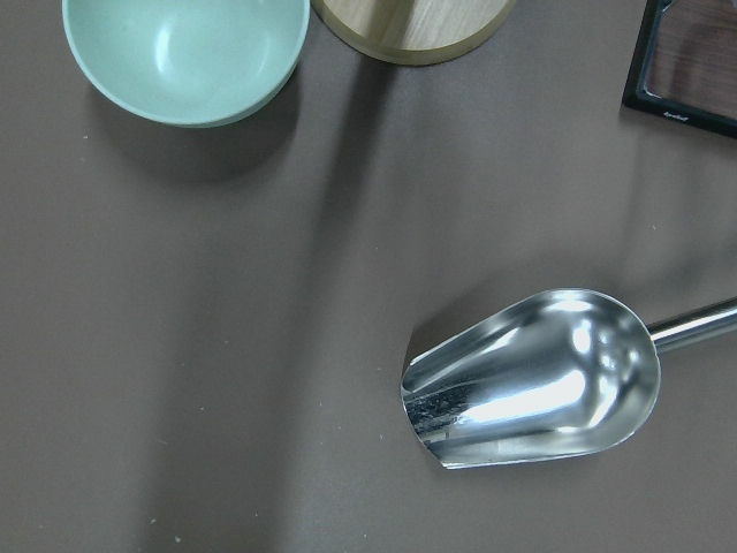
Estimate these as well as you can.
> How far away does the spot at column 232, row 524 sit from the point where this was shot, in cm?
33.3 centimetres
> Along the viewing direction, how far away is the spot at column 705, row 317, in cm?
31.7 centimetres
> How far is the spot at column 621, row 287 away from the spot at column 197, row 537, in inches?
12.4 inches
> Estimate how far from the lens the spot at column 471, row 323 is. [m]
0.344 metres
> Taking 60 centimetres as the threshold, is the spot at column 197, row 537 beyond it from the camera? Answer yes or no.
no
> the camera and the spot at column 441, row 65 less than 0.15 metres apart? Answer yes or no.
no
